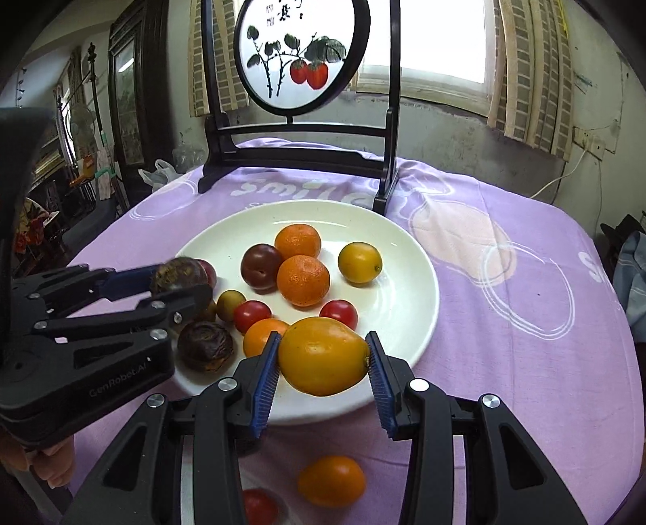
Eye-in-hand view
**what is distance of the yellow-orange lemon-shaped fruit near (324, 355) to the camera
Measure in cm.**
9.7

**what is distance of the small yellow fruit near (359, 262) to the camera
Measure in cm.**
21.2

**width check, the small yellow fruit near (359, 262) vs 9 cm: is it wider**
no

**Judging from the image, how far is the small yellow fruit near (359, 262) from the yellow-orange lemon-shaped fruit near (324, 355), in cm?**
12.7

